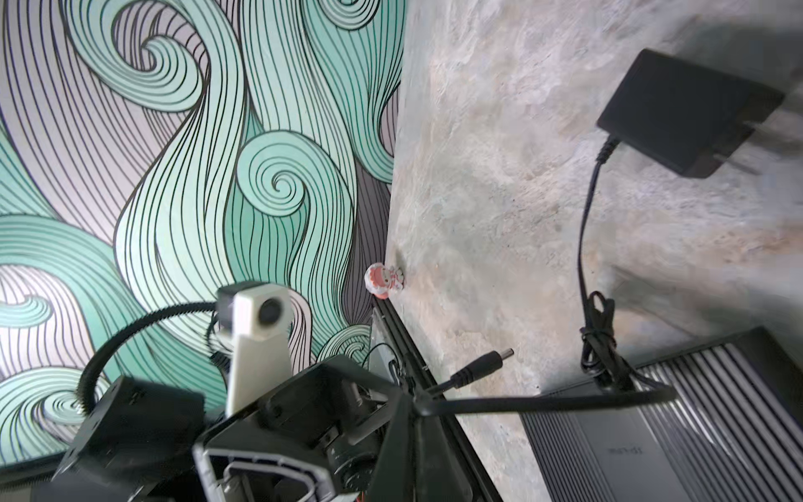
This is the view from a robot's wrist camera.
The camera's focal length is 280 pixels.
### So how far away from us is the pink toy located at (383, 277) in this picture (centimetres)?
about 45 cm

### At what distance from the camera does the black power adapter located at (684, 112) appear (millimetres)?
about 117 mm

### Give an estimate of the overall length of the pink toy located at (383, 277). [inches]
about 3 in

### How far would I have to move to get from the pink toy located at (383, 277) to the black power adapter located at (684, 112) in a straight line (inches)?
about 15 in

